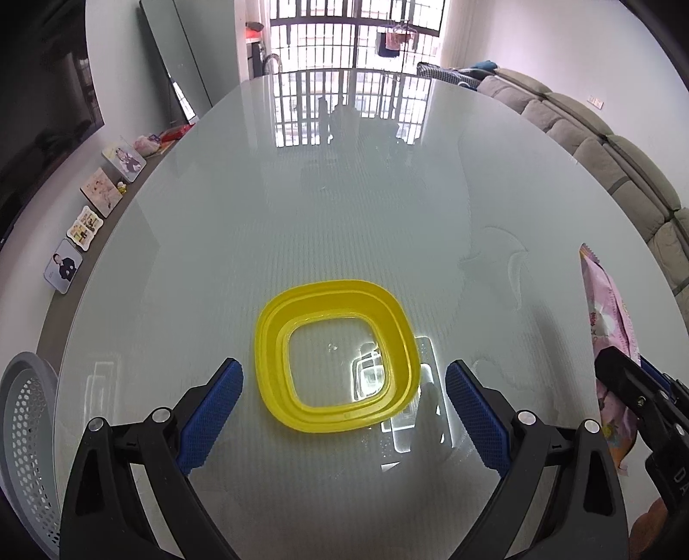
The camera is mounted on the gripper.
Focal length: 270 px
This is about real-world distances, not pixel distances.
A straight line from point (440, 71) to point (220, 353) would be 118.3 inches long.
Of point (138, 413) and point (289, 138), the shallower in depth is point (138, 413).
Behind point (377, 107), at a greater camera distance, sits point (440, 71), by 58.8 inches.
